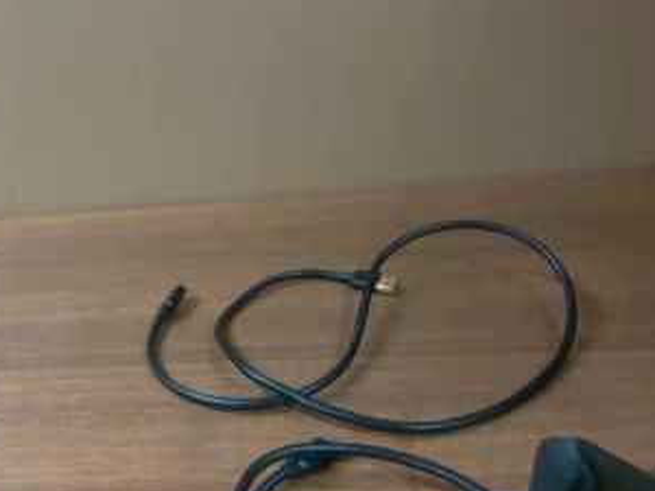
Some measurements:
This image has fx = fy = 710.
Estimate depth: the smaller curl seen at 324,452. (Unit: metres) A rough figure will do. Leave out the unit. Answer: 0.35
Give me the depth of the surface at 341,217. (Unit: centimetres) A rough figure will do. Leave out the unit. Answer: 60
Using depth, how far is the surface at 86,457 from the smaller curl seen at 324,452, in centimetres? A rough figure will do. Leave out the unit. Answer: 12
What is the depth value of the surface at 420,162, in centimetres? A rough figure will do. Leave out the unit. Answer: 64
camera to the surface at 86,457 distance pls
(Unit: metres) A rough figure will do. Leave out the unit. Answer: 0.36
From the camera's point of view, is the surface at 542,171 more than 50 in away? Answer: no
